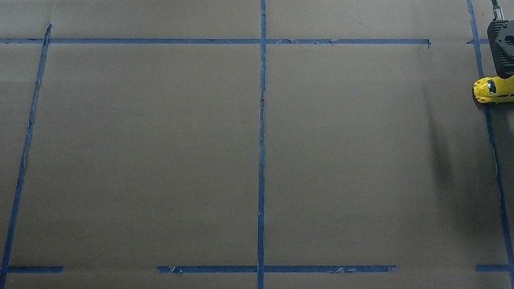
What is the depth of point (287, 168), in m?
0.817
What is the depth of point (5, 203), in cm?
79.0
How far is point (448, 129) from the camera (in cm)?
84.4
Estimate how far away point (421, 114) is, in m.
0.851
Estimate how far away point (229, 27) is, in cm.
90.8
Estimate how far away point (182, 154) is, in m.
0.823
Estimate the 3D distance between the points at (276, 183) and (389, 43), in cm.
33.6
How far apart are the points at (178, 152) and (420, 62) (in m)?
0.466
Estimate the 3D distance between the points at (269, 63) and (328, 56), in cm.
11.0
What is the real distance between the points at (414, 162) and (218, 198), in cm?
33.6
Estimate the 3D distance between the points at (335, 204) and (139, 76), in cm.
41.2
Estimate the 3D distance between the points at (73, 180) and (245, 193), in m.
0.287
